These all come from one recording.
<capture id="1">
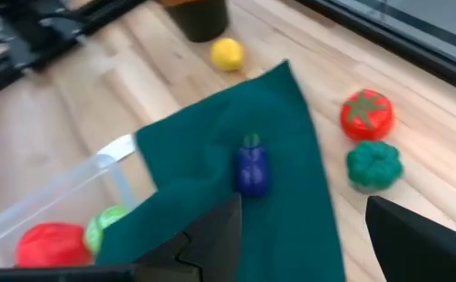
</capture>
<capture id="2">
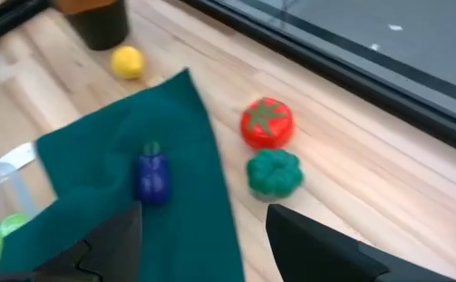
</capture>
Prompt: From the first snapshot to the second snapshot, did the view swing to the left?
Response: no

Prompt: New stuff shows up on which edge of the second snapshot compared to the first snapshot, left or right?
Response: right

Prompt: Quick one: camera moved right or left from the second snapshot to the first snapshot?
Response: left

